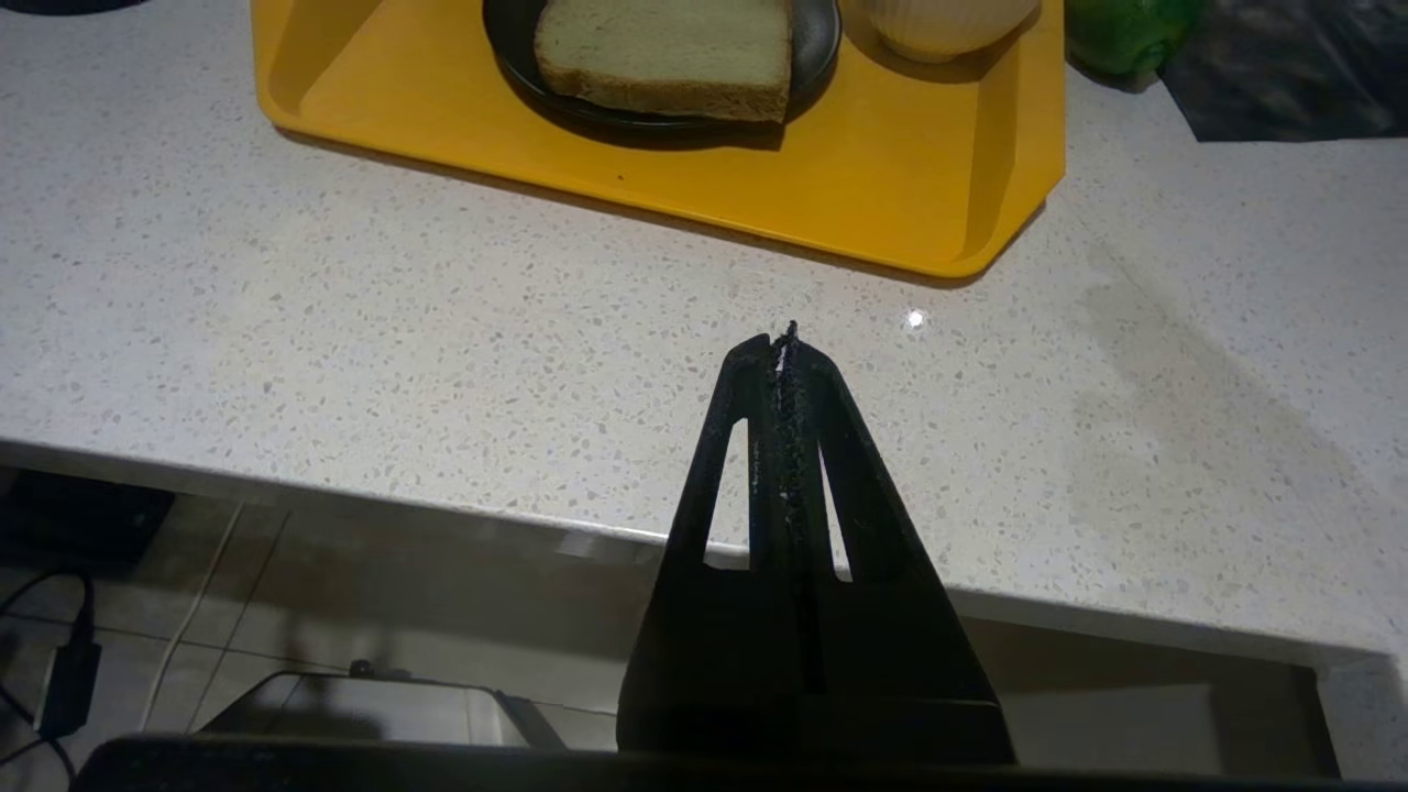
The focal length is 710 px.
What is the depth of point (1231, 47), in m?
0.443
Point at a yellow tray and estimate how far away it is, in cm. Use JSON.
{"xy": [906, 177], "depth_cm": 36.7}
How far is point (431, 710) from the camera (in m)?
0.760
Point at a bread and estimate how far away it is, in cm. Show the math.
Location: (647, 56)
Edge pixels: (537, 61), (790, 61)
Span in the image = 790 - 537 = 253 px
True span ≈ 12.1 cm
Depth = focal length × true span / span in the image = 710 × 12.1 / 253 = 34.0 cm
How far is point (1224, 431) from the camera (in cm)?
30.7
